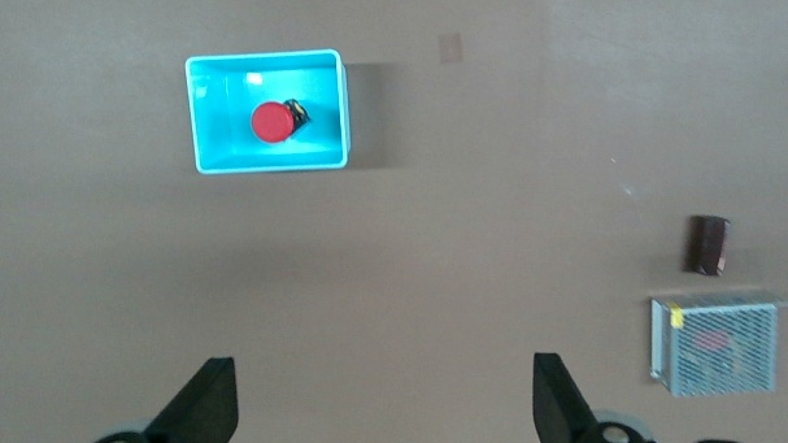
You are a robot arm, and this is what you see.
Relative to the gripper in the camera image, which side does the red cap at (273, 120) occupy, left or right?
left

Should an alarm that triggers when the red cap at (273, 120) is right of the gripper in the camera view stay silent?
yes

